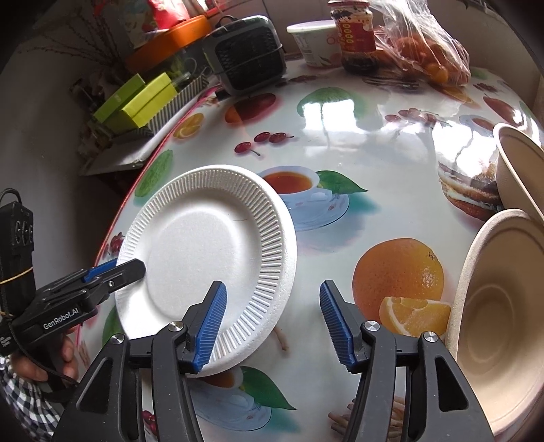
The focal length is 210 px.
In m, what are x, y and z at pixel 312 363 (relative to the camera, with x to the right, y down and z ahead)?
(0.025, 0.082, 0.108)

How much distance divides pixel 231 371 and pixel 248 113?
30.4 centimetres

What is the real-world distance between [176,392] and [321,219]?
0.454 ft

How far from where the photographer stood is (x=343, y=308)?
0.087 m

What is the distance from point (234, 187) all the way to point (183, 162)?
14.4 cm

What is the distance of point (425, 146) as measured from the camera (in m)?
0.148

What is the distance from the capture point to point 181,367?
62mm

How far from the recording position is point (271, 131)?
223 millimetres

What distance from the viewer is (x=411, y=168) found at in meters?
0.144

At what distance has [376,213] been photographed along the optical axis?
139 millimetres

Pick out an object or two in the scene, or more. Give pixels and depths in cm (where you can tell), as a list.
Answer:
- white foam plate (203, 245): 15.9 cm
- white tub (316, 40)

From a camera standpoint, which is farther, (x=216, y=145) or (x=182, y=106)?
(x=182, y=106)

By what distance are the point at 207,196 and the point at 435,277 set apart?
18.8cm

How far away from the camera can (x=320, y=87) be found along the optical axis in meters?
0.247

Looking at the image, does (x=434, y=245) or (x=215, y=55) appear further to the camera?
(x=215, y=55)

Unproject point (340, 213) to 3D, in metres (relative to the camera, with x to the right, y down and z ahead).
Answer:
(0.051, -0.013, 0.149)

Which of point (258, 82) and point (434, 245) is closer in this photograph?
point (434, 245)

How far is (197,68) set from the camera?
0.451 metres
